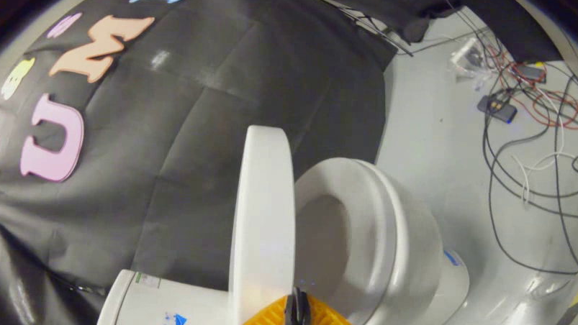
Given the pale floor at (445, 155) and the tank at (157, 324), the farther one from the lens is the pale floor.
As the crow flies, pixel (264, 56) to the pale floor at (445, 155) is 25 inches.
The distance from pixel (157, 319) to pixel (258, 209) is 16 inches.
The distance separating pixel (395, 213) and the tank at (157, 324) is roughly 18 inches.
Looking through the camera, pixel (395, 213) is about 7 inches away.
